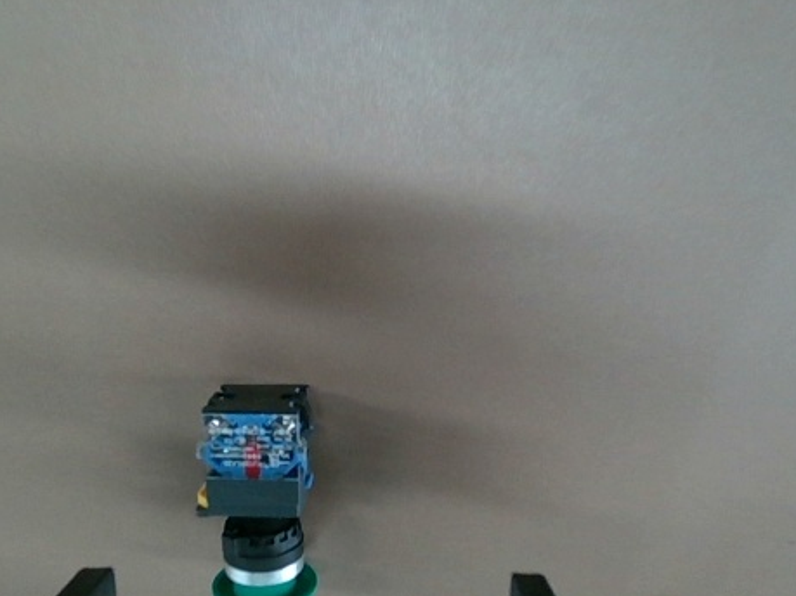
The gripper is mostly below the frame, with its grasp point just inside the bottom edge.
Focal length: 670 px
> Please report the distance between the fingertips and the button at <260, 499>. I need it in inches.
~2.6 in
